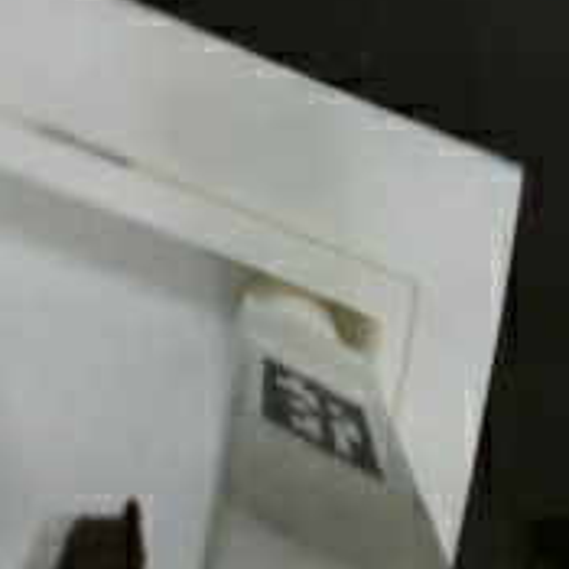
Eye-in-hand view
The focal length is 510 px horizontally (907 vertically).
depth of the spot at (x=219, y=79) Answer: ~11.9 cm
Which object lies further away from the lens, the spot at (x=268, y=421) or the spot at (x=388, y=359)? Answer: the spot at (x=388, y=359)
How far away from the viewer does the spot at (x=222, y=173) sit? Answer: ~12.1 cm
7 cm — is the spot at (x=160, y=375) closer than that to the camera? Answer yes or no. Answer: no
